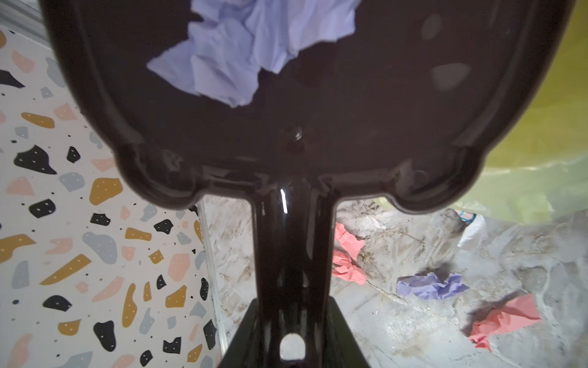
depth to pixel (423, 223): 0.32 m
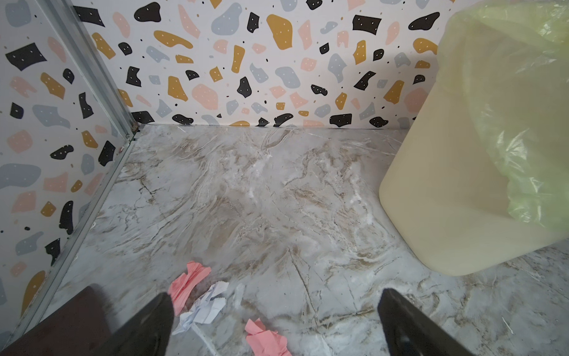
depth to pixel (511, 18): 0.21 m
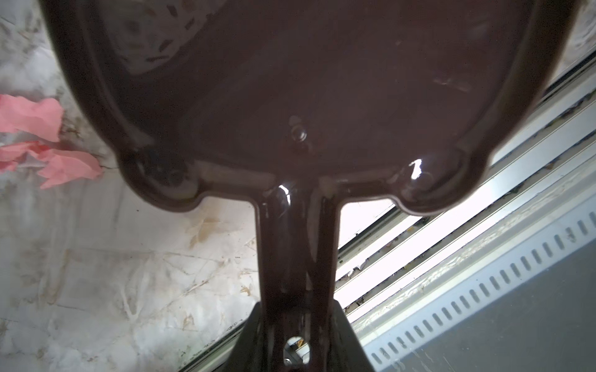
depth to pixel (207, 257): 0.22 m
